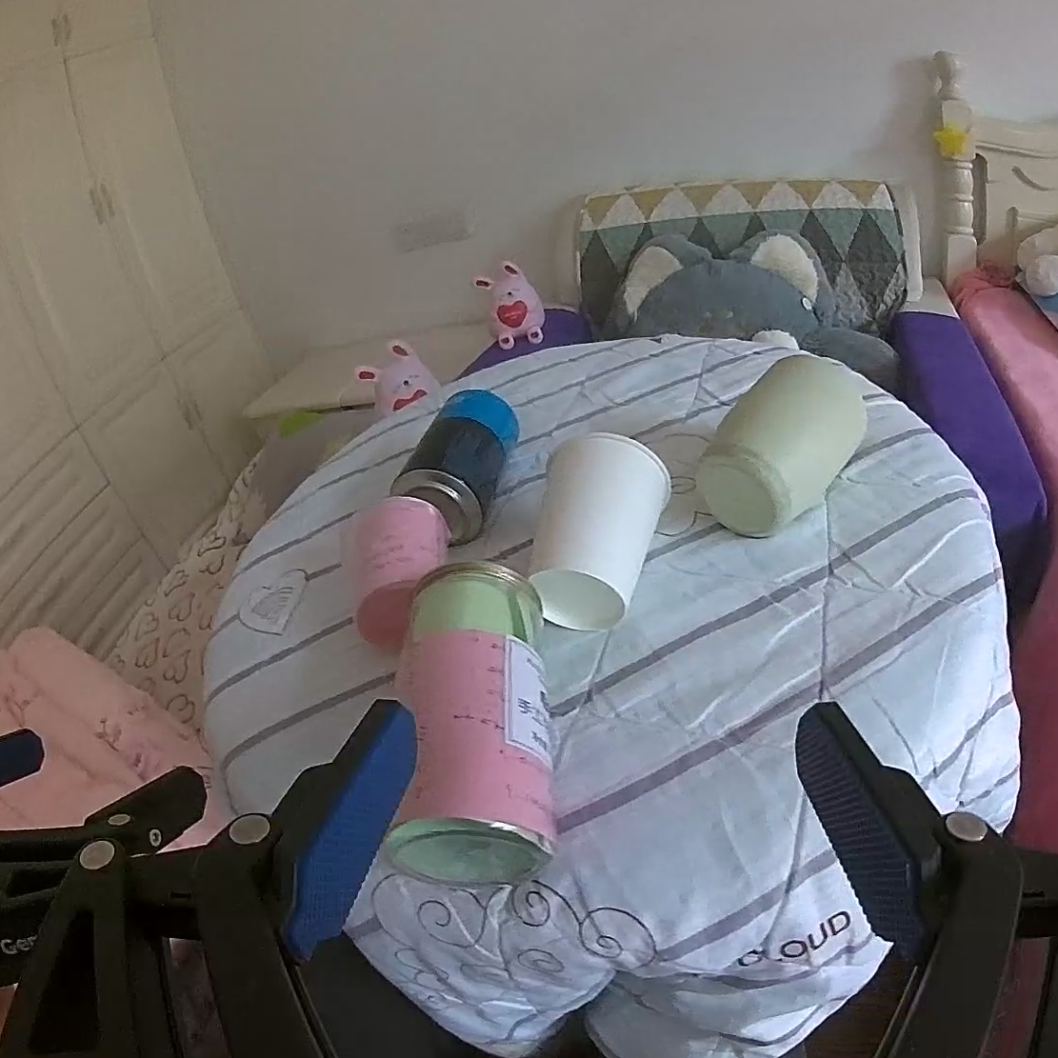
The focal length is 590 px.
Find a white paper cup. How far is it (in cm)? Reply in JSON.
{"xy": [596, 525], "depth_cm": 28.7}
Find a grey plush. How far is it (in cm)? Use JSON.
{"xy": [729, 300], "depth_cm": 92.8}
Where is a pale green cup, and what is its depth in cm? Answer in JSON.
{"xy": [781, 457], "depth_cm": 29.7}
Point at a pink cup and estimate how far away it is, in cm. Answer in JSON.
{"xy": [387, 561], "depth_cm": 29.7}
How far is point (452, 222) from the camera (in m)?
1.340
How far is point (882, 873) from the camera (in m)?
0.071
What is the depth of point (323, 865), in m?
0.069
